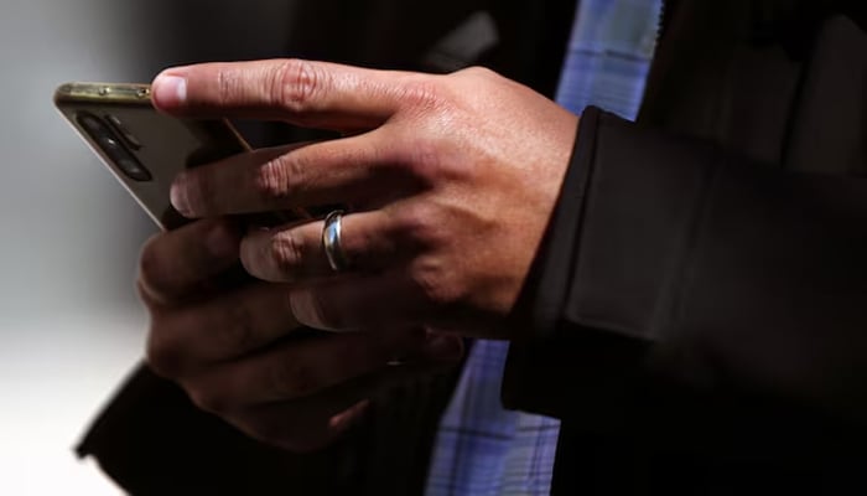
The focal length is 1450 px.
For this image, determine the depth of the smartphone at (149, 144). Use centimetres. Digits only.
51.2
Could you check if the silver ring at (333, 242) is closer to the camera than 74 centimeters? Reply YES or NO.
YES
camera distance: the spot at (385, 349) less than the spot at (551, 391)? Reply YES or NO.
NO
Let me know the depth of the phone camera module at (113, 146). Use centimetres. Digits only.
52.0
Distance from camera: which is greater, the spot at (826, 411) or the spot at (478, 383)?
spot at (478, 383)
